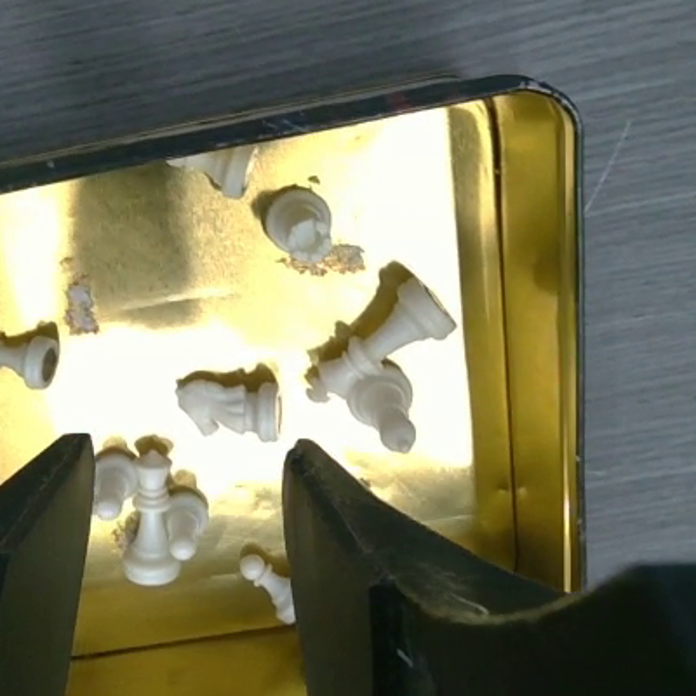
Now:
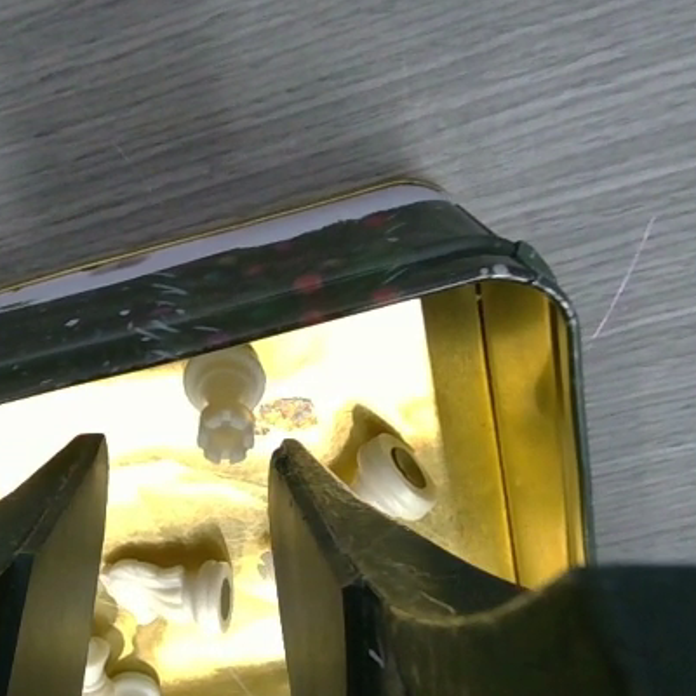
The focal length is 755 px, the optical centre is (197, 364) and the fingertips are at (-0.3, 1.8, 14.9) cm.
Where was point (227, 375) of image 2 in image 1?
[300, 208]
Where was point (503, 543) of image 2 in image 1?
[500, 393]
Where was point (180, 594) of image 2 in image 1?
[242, 405]
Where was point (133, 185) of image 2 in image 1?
[244, 60]
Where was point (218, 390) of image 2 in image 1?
[298, 218]
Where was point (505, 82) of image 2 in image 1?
[528, 5]
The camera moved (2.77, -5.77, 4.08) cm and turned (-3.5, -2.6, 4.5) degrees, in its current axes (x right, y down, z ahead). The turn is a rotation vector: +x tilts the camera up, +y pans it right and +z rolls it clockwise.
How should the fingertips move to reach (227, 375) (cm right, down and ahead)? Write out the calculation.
Match in image 1: (300, 208)
Lens distortion: small
Without the rotation = (300, 208) rotated by (3.5, 2.6, -4.5) degrees = (322, 149)
Disparity in y = 149 − 375 = -226 px
Pixels from centre = 149 − 364 = -215 px
Depth = (focal length × move down − pixels from centre × move ahead) ÷ disparity = (755 × (-5.77) − (-215) × 4.08) ÷ (-226) = (-4356.35 − (-877.2)) ÷ (-226) = -3479.15 ÷ (-226) = 15.4 cm
Right of the camera = (x − centre x) × depth ÷ focal length = (227 − 197) × 15.4 ÷ 755 = 0.6 cm
Down from the camera = (y − centre y) × depth ÷ focal length = (375 − 364) × 15.4 ÷ 755 = 0.2 cm
From the fingertips = (right, down, depth) − fingertips = (0.6, 0.2, 15.4) − (-0.3, 1.8, 14.9) = (0.9, -1.6, 0.5) cm
Is that point where the fingertips would close? no
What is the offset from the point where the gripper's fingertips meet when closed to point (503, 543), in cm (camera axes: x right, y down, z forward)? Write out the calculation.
Match in image 1: (500, 393)
Lens distortion: small
Without the rotation = (500, 393) rotated by (3.5, 2.6, -4.5) degrees = (540, 321)
Disparity in y = 321 − 543 = -222 px
Pixels from centre = 321 − 364 = -43 px
Depth = (focal length × move down − pixels from centre × move ahead) ÷ disparity = (755 × (-5.77) − (-43) × 4.08) ÷ (-222) = (-4356.35 − (-175.44)) ÷ (-222) = -4180.91 ÷ (-222) = 18.8 cm
Right of the camera = (x − centre x) × depth ÷ focal length = (503 − 197) × 18.8 ÷ 755 = 7.6 cm
Down from the camera = (y − centre y) × depth ÷ focal length = (543 − 364) × 18.8 ÷ 755 = 4.5 cm
From the fingertips = (right, down, depth) − fingertips = (7.6, 4.5, 18.8) − (-0.3, 1.8, 14.9) = (7.9, 2.7, 3.9) cm
Is that point where the fingertips would close? no
